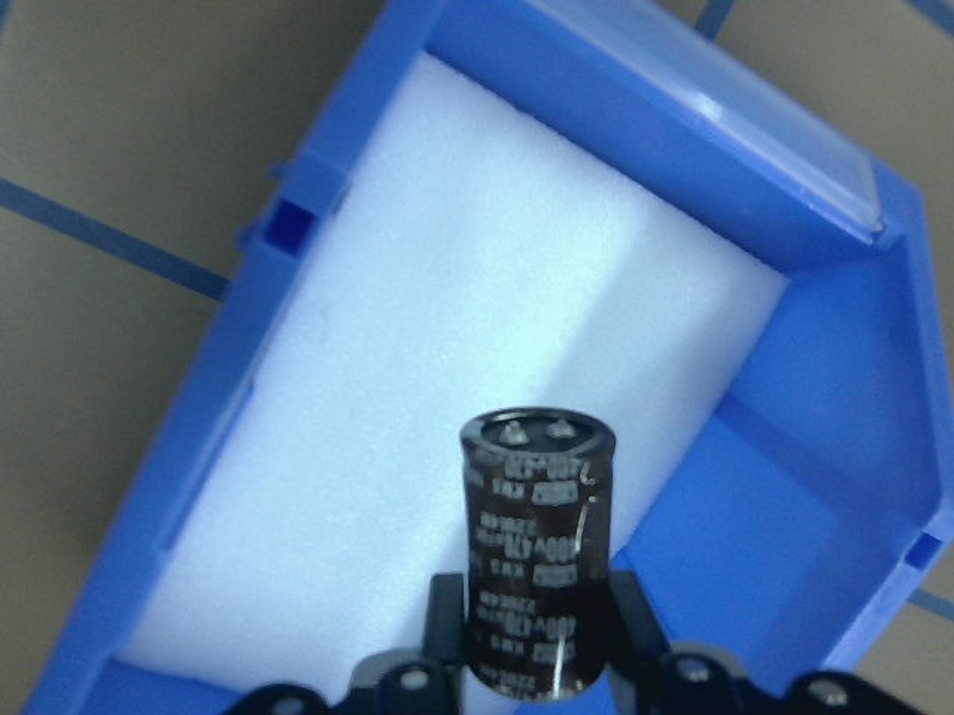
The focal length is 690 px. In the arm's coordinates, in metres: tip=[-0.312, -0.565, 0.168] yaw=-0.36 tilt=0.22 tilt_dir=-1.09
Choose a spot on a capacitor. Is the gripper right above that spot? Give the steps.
Capacitor: pixel (535, 550)
Spot straight below the gripper: (532, 611)
Error right in the image ~ -0.005 m
Error up in the image ~ 0.029 m
Image right, in the arm's axes = (cos(yaw), sin(yaw)) = (cos(-0.36), sin(-0.36)) = (0.936, -0.352)
Image up, in the arm's axes = (-sin(yaw), cos(yaw)) = (0.352, 0.936)
Move = error right * image right + error up * image up = -0.005 * (0.936, -0.352) + 0.029 * (0.352, 0.936) = (0.006, 0.029) m
Target = tip + move = (-0.312, -0.565) + (0.006, 0.029) = (-0.306, -0.536) m
Distance to move = sqrt(0.006**2 + 0.029**2) = 0.030 m
Lined up (within 0.02 m)? 0.030 >= 0.02, so no
